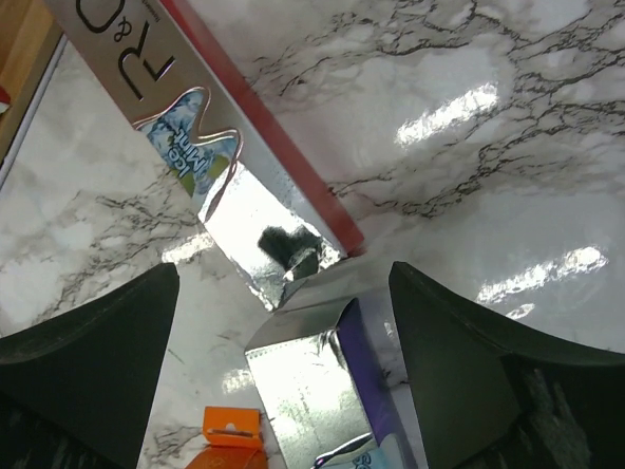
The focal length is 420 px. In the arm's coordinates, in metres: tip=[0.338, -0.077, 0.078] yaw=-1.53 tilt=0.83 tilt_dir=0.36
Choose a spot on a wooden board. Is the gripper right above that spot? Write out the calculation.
Wooden board: at (7, 30)
Where the gripper would land: (301, 260)
Offset right in the image: about -0.185 m
Offset up in the image: about 0.122 m
Image right, in the arm's axes = (cos(yaw), sin(yaw)) = (cos(-1.53), sin(-1.53)) = (0.041, -0.999)
Image up, in the arm's axes = (-sin(yaw), cos(yaw)) = (0.999, 0.041)
Move = offset right * image right + offset up * image up = -0.185 * (0.041, -0.999) + 0.122 * (0.999, 0.041) = (0.114, 0.190) m
Goal = tip + move = (0.338, -0.077) + (0.114, 0.190) = (0.452, 0.113) m
Length of the move = sqrt(0.114^2 + 0.190^2) = 0.222 m
Lined up (within 0.02 m)? 0.222 >= 0.02, so no
